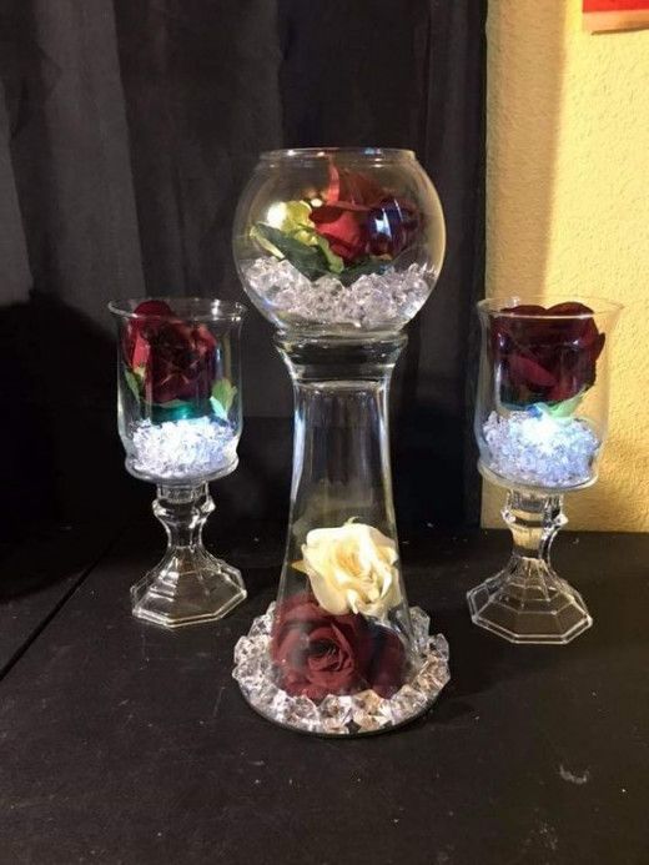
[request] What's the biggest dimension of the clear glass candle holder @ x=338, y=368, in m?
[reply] 0.311 m
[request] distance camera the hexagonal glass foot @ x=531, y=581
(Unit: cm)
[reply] 80.6 cm
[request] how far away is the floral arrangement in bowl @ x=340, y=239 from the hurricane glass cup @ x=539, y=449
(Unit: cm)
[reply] 19.6 cm
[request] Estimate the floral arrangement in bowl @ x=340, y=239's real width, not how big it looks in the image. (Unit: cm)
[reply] 10.5 cm
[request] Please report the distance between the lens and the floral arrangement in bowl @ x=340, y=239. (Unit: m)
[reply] 0.631 m
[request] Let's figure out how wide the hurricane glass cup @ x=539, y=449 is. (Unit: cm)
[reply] 7.1 cm
